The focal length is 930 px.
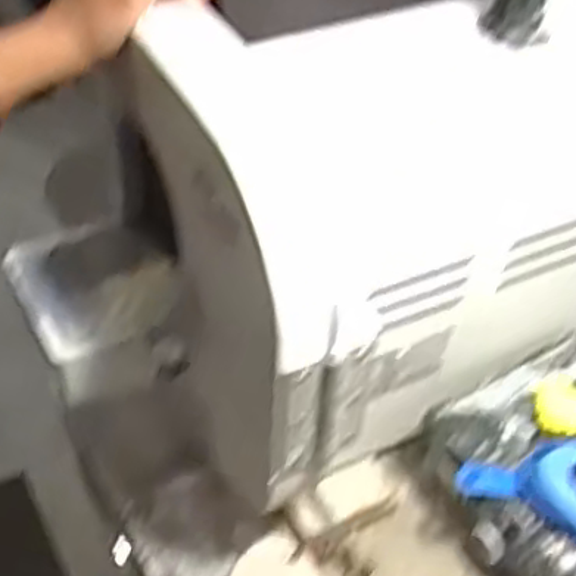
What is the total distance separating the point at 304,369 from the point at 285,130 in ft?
0.544

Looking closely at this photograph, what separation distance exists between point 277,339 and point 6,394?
1.476 meters

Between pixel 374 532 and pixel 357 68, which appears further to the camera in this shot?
pixel 374 532

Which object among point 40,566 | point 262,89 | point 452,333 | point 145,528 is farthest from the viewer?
point 40,566

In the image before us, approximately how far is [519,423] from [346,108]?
27.8cm

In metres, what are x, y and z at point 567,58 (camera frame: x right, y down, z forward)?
(0.193, -0.157, 0.653)

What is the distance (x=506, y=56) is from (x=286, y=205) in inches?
7.43

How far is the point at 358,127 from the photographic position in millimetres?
645

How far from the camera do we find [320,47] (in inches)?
25.30

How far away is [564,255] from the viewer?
707 mm

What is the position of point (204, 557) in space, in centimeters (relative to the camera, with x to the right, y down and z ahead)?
(-6.9, 22.1, 74.9)

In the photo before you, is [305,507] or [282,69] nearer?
[282,69]

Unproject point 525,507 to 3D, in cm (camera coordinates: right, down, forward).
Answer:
(17.5, 16.1, 66.7)

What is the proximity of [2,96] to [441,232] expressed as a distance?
29.7 cm

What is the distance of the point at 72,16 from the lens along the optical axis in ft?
1.926

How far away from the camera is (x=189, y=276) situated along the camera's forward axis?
0.646 m

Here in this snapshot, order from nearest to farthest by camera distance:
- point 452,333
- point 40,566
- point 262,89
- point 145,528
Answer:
point 262,89
point 452,333
point 145,528
point 40,566

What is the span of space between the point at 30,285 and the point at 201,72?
220 millimetres

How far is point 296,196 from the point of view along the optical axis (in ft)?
2.049

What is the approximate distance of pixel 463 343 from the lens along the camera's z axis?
712 millimetres

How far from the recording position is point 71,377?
67.6 cm

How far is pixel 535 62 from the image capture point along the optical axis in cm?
65.5

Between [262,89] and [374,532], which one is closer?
[262,89]
